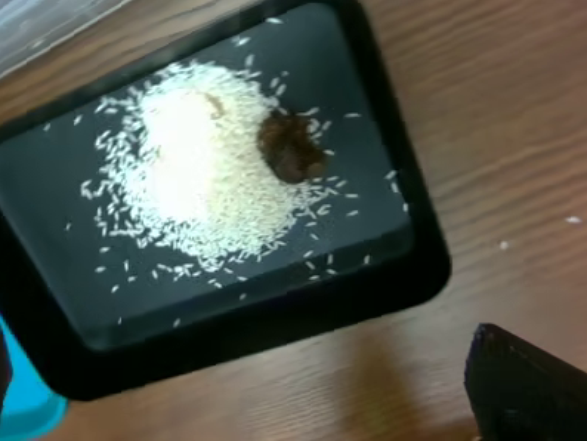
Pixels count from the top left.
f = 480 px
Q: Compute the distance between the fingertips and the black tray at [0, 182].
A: That's about 27.2 centimeters.
